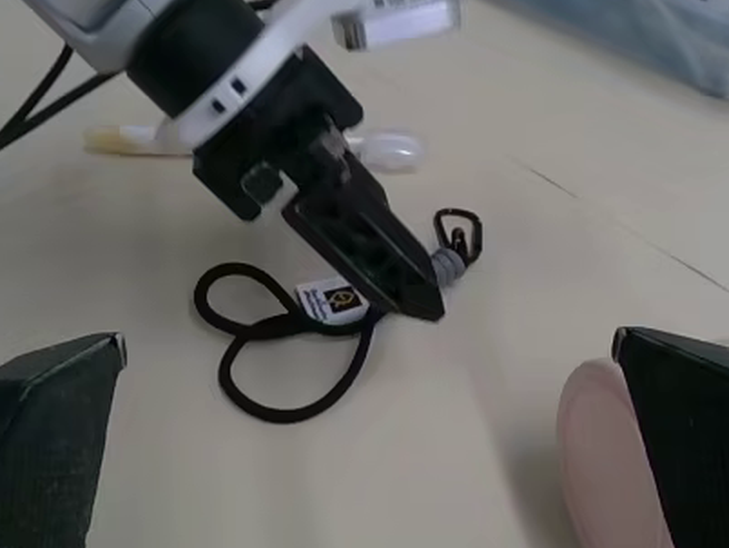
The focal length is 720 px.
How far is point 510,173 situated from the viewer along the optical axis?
1.333 feet

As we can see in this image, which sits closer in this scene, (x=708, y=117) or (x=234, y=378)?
(x=234, y=378)

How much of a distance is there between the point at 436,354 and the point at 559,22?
0.353m

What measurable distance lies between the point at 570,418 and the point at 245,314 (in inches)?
5.61

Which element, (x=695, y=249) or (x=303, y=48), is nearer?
(x=303, y=48)

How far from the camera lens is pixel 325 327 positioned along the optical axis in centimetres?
30.4

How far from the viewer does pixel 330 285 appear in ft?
1.055

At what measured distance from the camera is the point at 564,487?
252 mm

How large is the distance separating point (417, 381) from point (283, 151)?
0.356ft

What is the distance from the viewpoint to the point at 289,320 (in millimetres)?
306

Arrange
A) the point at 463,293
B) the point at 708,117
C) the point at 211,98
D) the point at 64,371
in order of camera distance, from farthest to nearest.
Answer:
the point at 708,117 > the point at 463,293 > the point at 211,98 > the point at 64,371

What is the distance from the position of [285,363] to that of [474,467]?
87 millimetres

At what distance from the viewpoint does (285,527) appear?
0.245 metres

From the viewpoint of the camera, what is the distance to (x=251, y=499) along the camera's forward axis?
9.91 inches

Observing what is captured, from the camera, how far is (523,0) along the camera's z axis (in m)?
0.564

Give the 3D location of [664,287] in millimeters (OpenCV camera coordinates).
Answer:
(142, 7, 344)

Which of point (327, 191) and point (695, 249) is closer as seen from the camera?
point (327, 191)

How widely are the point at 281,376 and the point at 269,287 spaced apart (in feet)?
0.149

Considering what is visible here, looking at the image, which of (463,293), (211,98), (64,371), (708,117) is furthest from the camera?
(708,117)

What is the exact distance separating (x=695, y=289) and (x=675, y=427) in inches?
11.14

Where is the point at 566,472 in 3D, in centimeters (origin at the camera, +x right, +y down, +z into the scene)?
(7.1, 7.0, 25.1)

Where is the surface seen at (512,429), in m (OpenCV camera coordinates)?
(0.057, 0.060, 0.278)

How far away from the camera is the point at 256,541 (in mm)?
240
